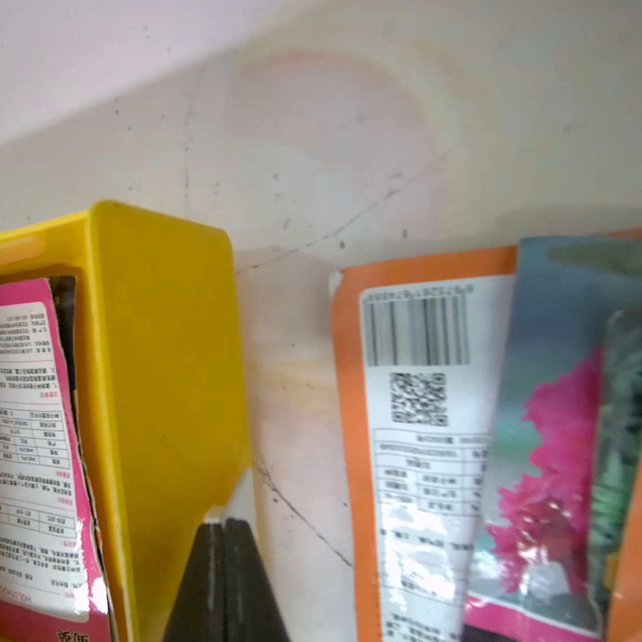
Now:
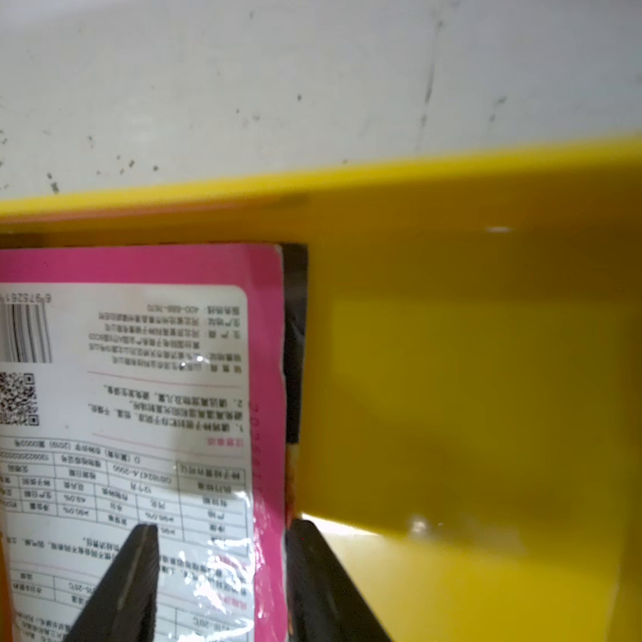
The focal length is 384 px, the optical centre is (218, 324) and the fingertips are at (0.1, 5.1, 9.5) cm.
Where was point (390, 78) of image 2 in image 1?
[168, 176]
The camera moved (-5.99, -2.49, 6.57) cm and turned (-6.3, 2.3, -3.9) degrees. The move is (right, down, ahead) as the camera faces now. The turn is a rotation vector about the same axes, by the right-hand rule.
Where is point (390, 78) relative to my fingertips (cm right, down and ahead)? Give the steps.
In image 1: (168, 176)
Lens distortion: small
Corrected for the turn = (168, 176) rotated by (6.3, -2.3, 3.9) degrees = (162, 120)
Parallax in x = 162 - 390 = -228 px
Pixels from centre = 162 - 218 = -56 px
Depth = (focal length · move right - pixels from centre · move ahead) / parallax = (384 · (-5.99) - (-56) · 6.57) / (-228) = (-2300.16 - (-367.92)) / (-228) = -1932.24 / (-228) = 8.5 cm
Right of the camera ≈ 3.8 cm
Down from the camera ≈ -5.1 cm
Offset = (right, down, depth) - fingertips = (3.8, -5.1, 8.5) - (0.1, 5.1, 9.5) = (3.7, -10.2, -1.0) cm
Between the fingers? no
